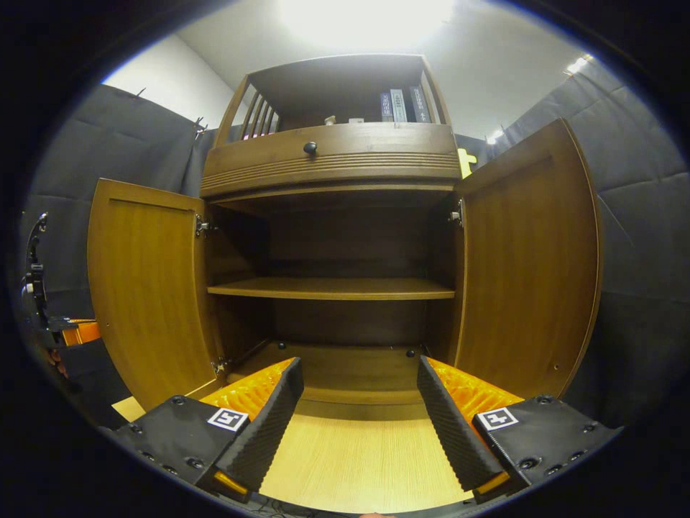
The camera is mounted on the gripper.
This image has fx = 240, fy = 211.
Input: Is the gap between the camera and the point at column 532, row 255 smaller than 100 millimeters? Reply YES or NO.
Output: NO
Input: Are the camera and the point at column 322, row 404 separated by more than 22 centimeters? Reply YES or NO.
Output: YES
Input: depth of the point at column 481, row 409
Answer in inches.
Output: It's about 2.6 inches away.
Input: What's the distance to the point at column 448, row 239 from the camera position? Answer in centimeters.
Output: Looks like 45.5 centimeters.
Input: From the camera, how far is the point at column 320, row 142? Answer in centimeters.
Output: The point at column 320, row 142 sits about 41.6 centimeters away.
